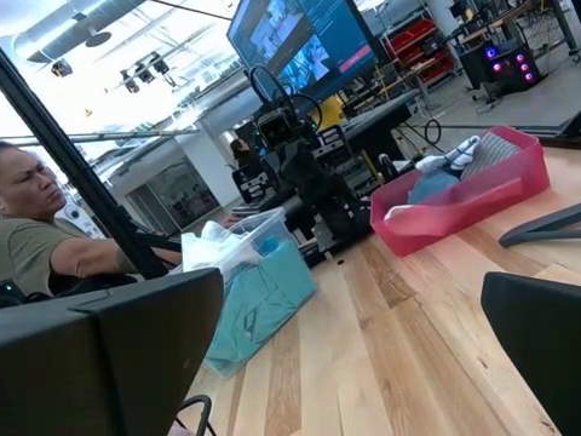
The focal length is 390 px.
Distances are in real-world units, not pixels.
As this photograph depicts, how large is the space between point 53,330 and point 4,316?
0.037 ft

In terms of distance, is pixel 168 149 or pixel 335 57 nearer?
pixel 335 57

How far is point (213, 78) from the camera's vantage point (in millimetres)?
5180

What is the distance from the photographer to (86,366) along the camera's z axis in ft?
0.21

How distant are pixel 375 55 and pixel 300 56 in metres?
0.31

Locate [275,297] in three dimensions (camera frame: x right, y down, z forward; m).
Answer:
(-0.023, 0.126, 0.625)

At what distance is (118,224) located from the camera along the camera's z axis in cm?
78.5

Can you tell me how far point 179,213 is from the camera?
5.34 m

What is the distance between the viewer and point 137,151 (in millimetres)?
5153

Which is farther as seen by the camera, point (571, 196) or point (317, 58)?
point (317, 58)

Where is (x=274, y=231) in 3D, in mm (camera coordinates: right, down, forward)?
(-25, 23, 642)

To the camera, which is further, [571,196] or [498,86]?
[498,86]

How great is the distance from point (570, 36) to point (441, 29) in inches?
61.86

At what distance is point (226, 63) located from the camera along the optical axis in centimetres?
519.7

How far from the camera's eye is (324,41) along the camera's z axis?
110.9 cm

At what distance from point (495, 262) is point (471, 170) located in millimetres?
192

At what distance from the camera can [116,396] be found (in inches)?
2.82
